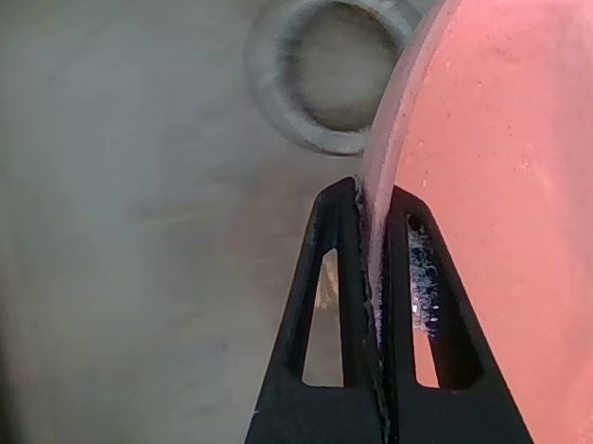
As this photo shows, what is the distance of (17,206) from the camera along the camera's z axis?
34.0cm

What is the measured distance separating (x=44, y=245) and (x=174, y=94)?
4.38 inches

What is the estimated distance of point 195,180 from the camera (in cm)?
36.0

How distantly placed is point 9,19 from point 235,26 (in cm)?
12.3

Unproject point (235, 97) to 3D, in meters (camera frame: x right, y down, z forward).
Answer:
(-0.036, -0.073, 0.364)

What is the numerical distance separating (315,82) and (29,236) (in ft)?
0.611

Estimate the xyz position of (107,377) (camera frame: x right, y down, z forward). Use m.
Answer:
(-0.107, 0.088, 0.350)

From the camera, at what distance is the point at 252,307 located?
366 mm

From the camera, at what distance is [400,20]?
381 millimetres

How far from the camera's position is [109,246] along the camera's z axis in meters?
0.350

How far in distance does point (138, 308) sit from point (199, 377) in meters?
0.054

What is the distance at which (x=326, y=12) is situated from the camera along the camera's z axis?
374mm

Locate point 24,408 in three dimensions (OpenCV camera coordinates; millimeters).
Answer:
(-150, 103, 341)

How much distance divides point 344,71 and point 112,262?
0.178 m

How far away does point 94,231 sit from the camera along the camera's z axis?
349mm

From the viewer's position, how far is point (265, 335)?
36.8 centimetres

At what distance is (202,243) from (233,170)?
0.046 m

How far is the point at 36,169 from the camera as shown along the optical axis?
342 mm
